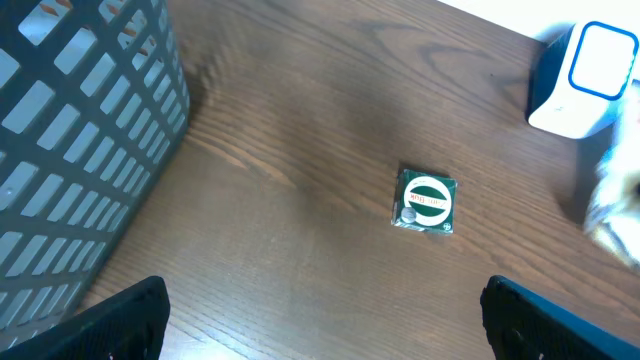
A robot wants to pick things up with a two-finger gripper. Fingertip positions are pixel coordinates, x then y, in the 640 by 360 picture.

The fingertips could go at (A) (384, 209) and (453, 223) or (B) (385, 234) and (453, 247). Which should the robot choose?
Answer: A

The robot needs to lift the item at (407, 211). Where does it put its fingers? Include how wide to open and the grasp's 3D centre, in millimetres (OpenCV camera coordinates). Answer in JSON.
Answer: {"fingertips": [[384, 199], [454, 224]], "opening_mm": 87, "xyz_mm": [114, 37, 380]}

